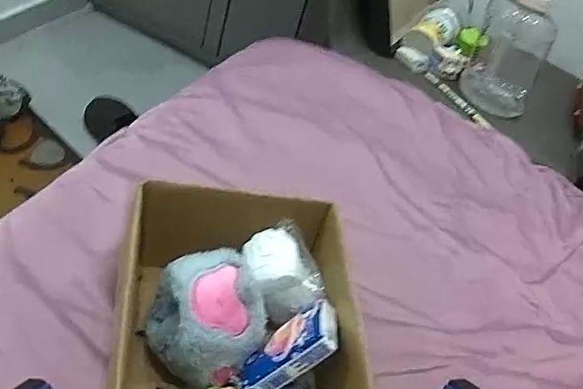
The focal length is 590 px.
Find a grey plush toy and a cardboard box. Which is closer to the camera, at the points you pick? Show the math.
Grey plush toy: pixel (205, 322), depth ≈ 38.7 cm
Cardboard box: pixel (174, 222), depth ≈ 46.4 cm
Comparison: 38.7 < 46.4
Closer: grey plush toy
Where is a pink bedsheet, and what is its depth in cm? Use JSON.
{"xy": [490, 275], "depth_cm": 57.2}
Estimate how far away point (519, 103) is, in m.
0.857
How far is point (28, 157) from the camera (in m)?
1.218
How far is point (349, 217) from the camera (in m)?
0.593
